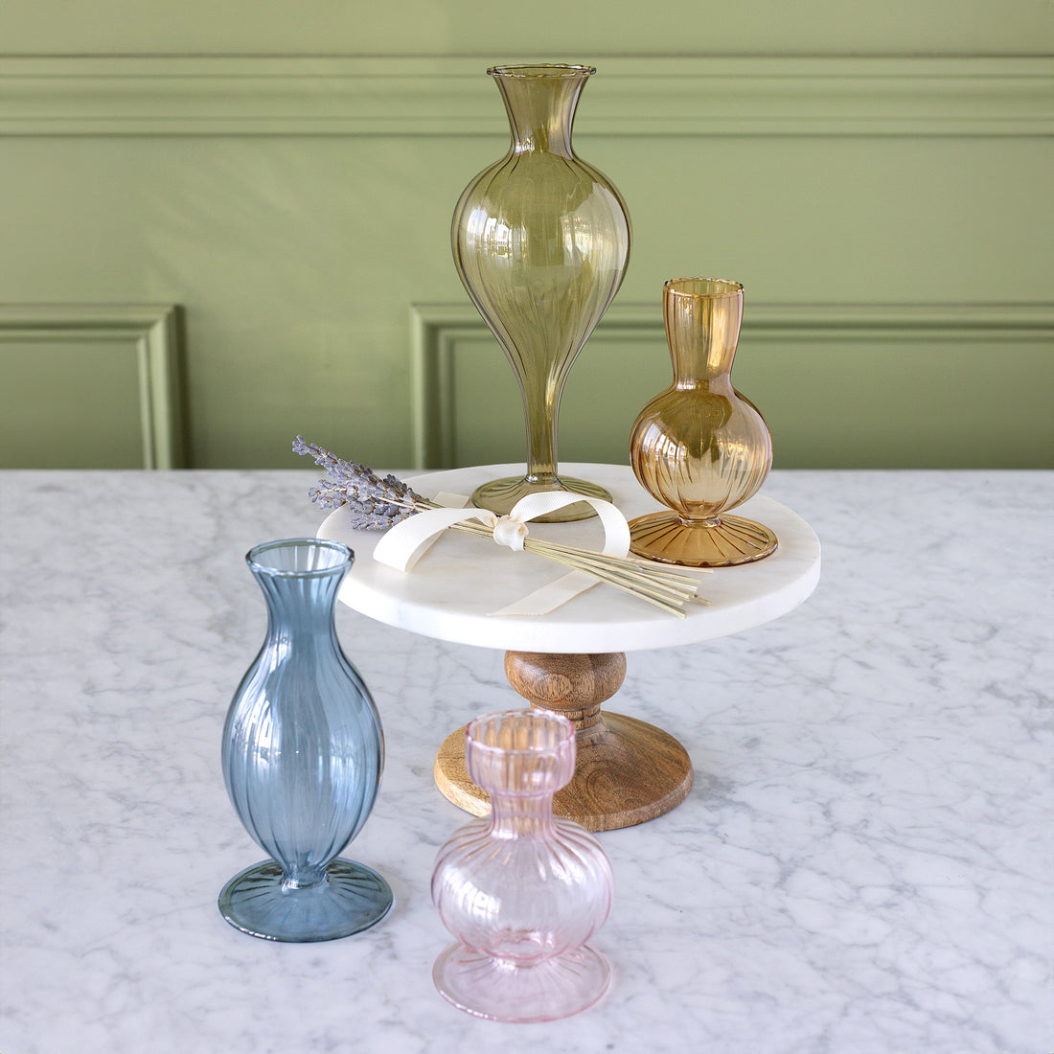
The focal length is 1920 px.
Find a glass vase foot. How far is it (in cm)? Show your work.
Location: (520, 984)
Edge pixels: (432, 978), (607, 987)
Size in pixels = sqrt((607 - 432)^2 + (987 - 978)^2) = 175 px
True size ≈ 7.9 cm
Distance = focal length * true size / size in pixels = 1920 * 7.9 / 175 = 86.7 cm
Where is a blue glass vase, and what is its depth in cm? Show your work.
Location: (302, 759)
Edge pixels: (298, 540), (305, 939)
Size in pixels = sqrt((305 - 298)^2 + (939 - 540)^2) = 399 px
True size ≈ 18.2 cm
Distance = focal length * true size / size in pixels = 1920 * 18.2 / 399 = 87.6 cm
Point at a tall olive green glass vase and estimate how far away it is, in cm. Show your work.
Location: (539, 262)
Edge pixels: (539, 517), (543, 65)
Size in pixels = sqrt((543 - 539)^2 + (517 - 65)^2) = 452 px
True size ≈ 23.2 cm
Distance = focal length * true size / size in pixels = 1920 * 23.2 / 452 = 98.5 cm
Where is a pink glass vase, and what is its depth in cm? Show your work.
Location: (520, 882)
Edge pixels: (520, 710), (523, 1020)
Size in pixels = sqrt((523 - 520)^2 + (1020 - 710)^2) = 310 px
True size ≈ 13.6 cm
Distance = focal length * true size / size in pixels = 1920 * 13.6 / 310 = 84.2 cm
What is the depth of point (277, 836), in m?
0.888
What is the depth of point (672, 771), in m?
1.051
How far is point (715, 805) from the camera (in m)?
1.042
